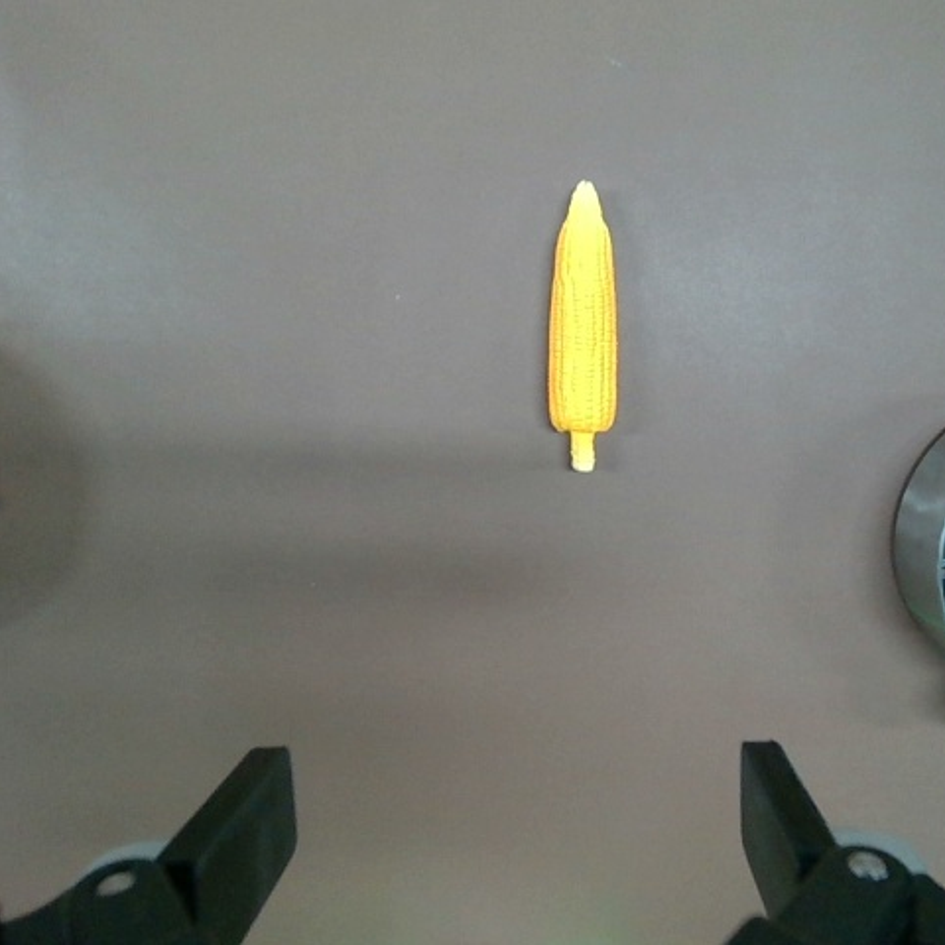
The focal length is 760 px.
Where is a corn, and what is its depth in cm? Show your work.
Location: (585, 290)
Edge pixels: (582, 184), (582, 471)
Apparent span = 471 - 184 = 287 px
Actual span ≈ 20.8 cm
Distance = focal length · actual span / apparent span = 760 · 20.8 / 287 = 55.1 cm
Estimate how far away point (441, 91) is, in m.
0.556
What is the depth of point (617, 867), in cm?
64.8
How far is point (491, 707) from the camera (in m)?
0.628
